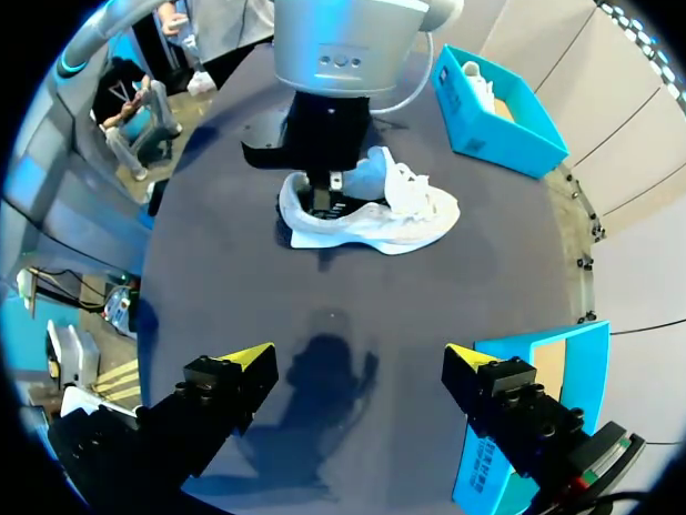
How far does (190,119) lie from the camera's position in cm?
145.5

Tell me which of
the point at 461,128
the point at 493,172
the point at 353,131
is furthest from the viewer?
the point at 493,172

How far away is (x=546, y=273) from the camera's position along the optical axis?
0.38 meters

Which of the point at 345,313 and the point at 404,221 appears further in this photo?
the point at 345,313

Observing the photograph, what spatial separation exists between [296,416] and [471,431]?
306 millimetres

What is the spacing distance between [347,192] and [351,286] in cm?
14.5

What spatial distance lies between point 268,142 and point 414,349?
1.123 ft

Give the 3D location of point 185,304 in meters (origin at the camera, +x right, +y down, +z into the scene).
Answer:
(-0.279, 0.080, 0.340)

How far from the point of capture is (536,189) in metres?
0.45

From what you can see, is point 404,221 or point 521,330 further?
point 521,330

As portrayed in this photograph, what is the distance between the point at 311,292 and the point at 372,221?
145 millimetres

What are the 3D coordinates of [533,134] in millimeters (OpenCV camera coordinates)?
(401, -271, 325)

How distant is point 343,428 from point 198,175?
554 millimetres

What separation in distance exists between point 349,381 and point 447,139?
54.8cm

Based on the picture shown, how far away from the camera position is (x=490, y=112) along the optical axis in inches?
12.64

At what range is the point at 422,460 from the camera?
27.8 centimetres

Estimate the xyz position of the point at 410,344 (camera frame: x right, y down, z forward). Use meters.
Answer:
(0.104, 0.138, 0.340)

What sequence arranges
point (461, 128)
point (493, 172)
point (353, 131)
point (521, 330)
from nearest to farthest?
point (353, 131), point (521, 330), point (461, 128), point (493, 172)

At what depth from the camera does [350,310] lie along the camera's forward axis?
35.3 cm

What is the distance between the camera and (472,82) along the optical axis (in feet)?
1.35

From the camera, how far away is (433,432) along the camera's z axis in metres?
0.30

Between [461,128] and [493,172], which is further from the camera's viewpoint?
[493,172]

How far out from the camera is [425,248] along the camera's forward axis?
385 mm
